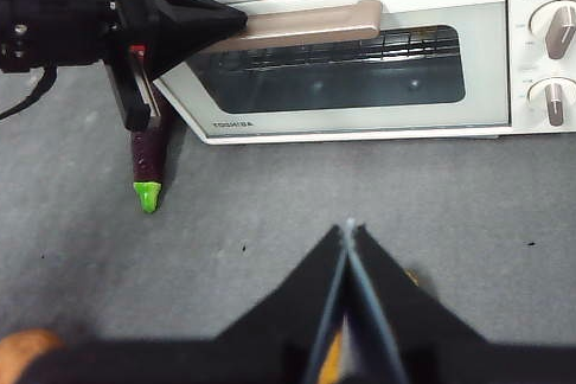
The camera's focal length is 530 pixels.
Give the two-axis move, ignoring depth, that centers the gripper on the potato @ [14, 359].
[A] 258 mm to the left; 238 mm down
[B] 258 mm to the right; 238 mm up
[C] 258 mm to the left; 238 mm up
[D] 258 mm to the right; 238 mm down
A

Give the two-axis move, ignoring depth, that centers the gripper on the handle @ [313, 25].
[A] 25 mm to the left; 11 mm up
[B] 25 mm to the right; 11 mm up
A

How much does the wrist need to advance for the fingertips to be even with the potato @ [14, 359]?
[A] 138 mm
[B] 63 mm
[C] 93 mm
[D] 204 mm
D

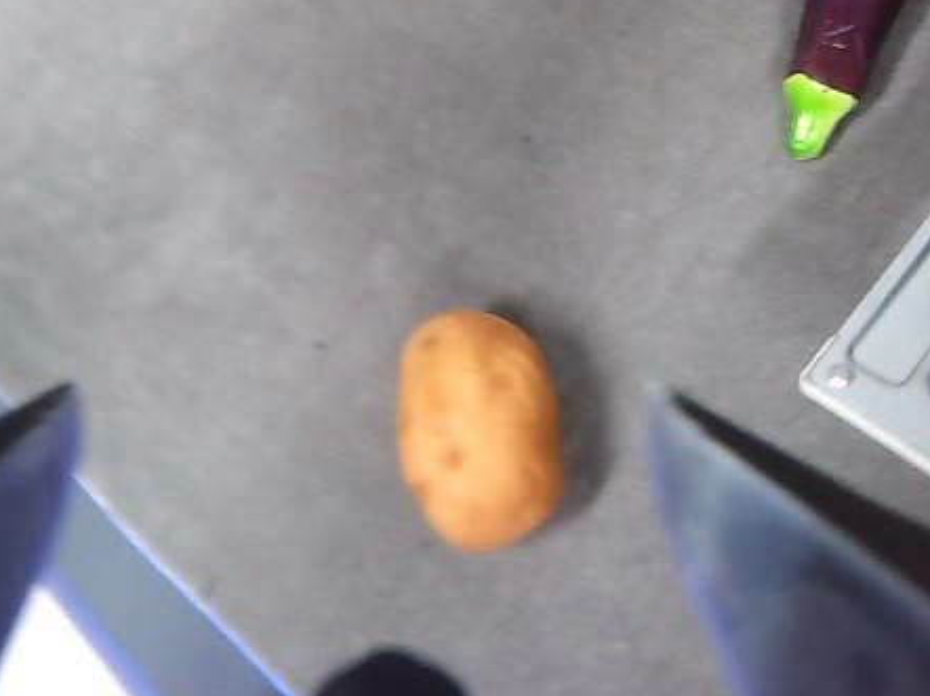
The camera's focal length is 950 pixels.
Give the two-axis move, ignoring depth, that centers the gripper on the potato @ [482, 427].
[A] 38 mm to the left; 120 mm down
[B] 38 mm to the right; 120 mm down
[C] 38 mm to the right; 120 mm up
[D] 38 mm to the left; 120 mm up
B

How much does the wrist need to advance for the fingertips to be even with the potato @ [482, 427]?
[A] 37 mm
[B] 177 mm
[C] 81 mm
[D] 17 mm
B

